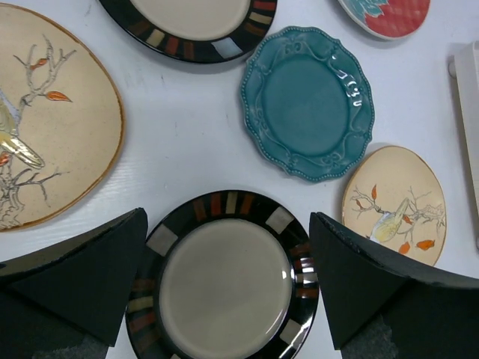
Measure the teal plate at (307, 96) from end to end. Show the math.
Real size ≈ 20.1 cm
Opposite edges: (296, 27), (319, 181)
Size in pixels = √((319 − 296)² + (181 − 27)²) = 156 px
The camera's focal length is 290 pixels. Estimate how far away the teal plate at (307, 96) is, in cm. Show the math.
Depth = focal length × real size / size in pixels = 290 × 20.1 / 156 = 37.4 cm
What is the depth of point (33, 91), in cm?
28.4
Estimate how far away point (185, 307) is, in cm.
31.4
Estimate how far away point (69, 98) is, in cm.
29.4
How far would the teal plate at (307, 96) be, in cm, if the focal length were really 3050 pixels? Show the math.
Depth = focal length × real size / size in pixels = 3050 × 20.1 / 156 = 393.0 cm
